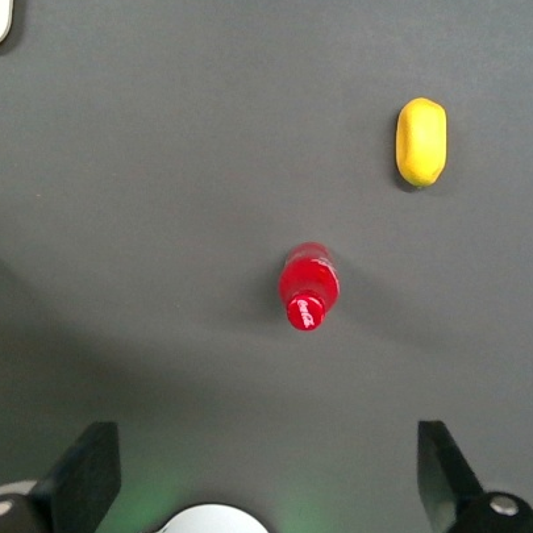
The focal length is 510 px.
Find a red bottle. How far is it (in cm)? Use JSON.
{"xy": [307, 279], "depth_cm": 39.7}
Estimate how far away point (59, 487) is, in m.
0.109
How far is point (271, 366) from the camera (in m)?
0.563
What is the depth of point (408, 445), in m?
0.573
